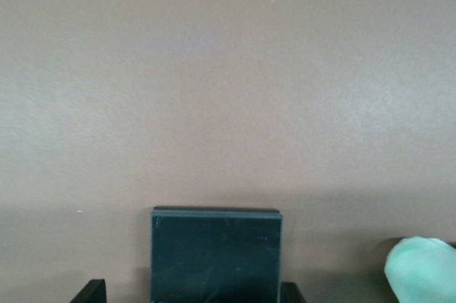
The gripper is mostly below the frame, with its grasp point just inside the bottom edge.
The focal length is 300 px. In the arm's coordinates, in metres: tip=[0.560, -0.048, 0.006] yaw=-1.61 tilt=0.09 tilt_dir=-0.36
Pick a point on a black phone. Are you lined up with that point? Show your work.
Black phone: at (215, 280)
Going straight down, the gripper lands at: (195, 288)
Gap right in the picture ≈ 0.011 m
Gap up in the picture ≈ 0.006 m
Picture right, in the arm's axes = (cos(yaw), sin(yaw)) = (cos(-1.61), sin(-1.61)) = (-0.039, -0.999)
Picture up, in the arm's axes = (-sin(yaw), cos(yaw)) = (0.999, -0.039)
Move = gap right * picture right + gap up * picture up = 0.011 * (-0.039, -0.999) + 0.006 * (0.999, -0.039) = (0.006, -0.011) m
New position = tip + move = (0.560, -0.048) + (0.006, -0.011) = (0.566, -0.059) m
Length of the move = sqrt(0.006^2 + (-0.011)^2) = 0.013 m
Lined up (within 0.02 m)? 0.013 < 0.02, so yes
